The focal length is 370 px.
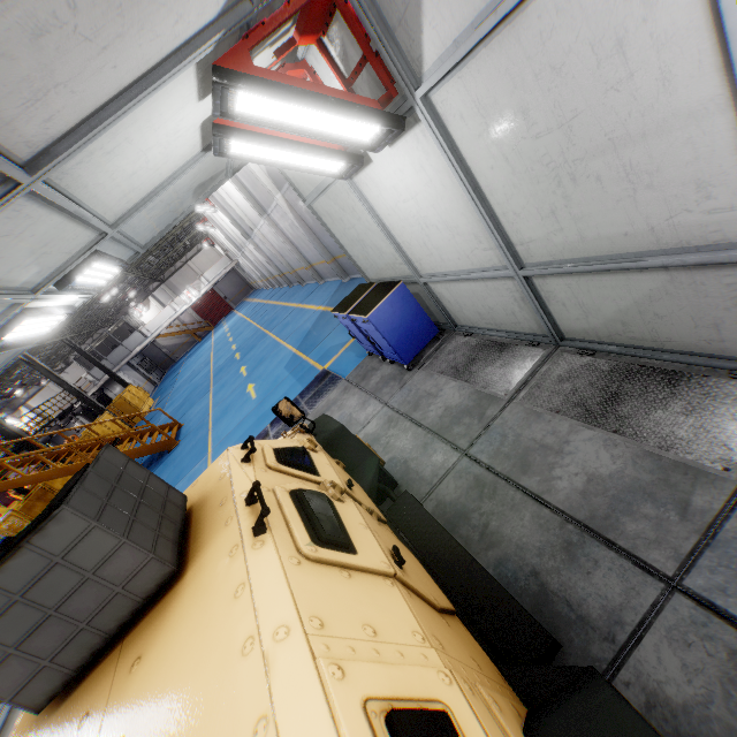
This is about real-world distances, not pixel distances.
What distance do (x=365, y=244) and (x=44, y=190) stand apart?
14.5ft

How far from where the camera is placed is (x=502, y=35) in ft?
7.48

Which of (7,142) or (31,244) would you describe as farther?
(31,244)

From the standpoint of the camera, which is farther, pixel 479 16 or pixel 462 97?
pixel 462 97

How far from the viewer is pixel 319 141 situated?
399 cm

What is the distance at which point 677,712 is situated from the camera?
6.03ft

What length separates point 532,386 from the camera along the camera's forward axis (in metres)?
4.04

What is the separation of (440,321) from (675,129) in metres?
4.40

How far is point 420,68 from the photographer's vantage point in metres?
2.88

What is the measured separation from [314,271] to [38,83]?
17.2 meters

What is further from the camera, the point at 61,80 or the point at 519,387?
the point at 519,387

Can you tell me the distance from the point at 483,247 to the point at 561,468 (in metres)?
2.35

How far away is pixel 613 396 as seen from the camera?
332 centimetres

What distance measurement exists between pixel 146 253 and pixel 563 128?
30.9 meters

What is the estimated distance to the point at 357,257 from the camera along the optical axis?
22.7ft

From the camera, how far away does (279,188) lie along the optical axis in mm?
13500

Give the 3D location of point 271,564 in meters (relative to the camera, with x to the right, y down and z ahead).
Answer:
(-0.35, 0.71, 1.33)

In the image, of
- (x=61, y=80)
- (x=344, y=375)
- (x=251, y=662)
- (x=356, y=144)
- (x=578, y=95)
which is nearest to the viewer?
(x=251, y=662)

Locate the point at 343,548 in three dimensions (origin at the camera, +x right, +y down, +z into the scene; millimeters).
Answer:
(-107, 782, 1600)

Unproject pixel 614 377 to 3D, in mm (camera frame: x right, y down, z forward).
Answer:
(2306, 81, 3457)

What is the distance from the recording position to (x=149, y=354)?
158 ft

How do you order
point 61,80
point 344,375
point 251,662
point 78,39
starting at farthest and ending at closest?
1. point 344,375
2. point 61,80
3. point 78,39
4. point 251,662

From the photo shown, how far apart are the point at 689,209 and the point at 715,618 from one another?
234 cm
